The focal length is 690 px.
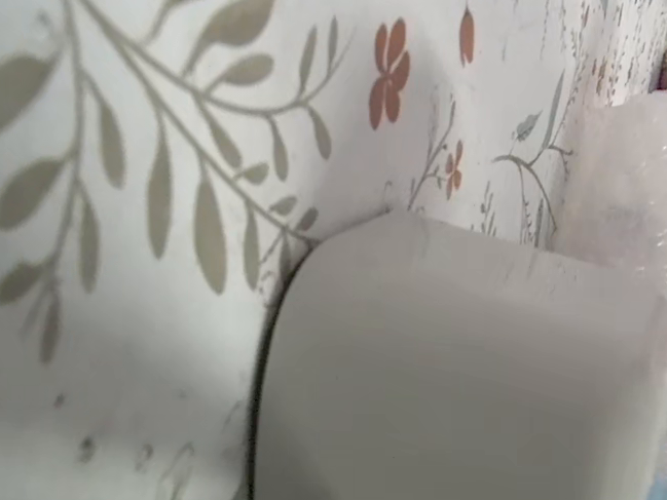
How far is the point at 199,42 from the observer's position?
0.076 meters

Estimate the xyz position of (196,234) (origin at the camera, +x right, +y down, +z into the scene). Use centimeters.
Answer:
(-1.6, -0.2, 8.0)

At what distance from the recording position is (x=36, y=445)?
0.063 metres

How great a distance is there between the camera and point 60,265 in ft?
0.205

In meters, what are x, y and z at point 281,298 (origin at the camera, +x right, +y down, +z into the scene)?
(-0.008, 0.007, 0.097)

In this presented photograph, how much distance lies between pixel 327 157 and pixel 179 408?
0.139ft

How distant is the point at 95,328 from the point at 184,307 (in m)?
0.013

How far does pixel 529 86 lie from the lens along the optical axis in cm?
20.3

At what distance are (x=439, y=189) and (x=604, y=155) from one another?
0.490ft

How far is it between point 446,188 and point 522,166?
65 mm

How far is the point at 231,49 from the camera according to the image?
0.081 meters

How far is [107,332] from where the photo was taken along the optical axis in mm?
69

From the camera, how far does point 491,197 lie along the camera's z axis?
0.187 m

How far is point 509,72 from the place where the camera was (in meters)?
0.183

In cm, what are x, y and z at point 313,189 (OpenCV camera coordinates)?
(-0.3, -0.8, 10.2)

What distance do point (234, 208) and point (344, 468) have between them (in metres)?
0.035

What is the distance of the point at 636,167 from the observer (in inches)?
10.45
